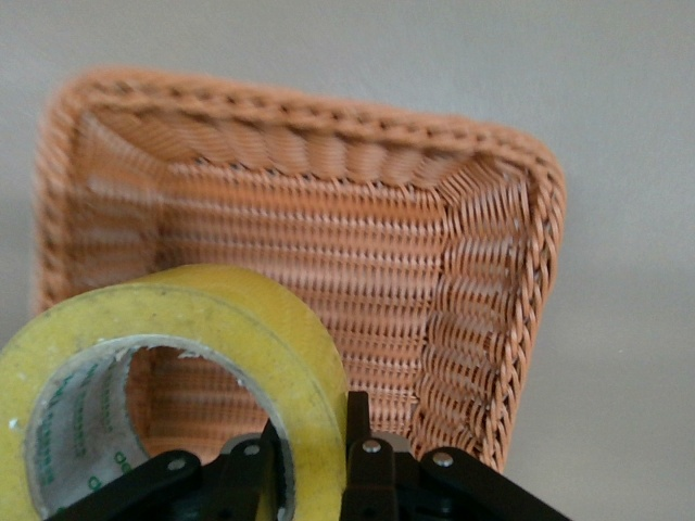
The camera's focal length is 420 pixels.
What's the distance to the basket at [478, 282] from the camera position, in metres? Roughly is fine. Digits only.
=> 0.23
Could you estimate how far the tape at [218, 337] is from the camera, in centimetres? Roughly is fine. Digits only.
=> 11
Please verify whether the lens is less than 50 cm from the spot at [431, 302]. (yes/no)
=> Yes.
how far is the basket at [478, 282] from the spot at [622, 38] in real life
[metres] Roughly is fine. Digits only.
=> 0.17
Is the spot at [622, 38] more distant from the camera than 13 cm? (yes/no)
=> Yes.
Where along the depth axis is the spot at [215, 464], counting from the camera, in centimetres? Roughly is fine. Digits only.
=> 12
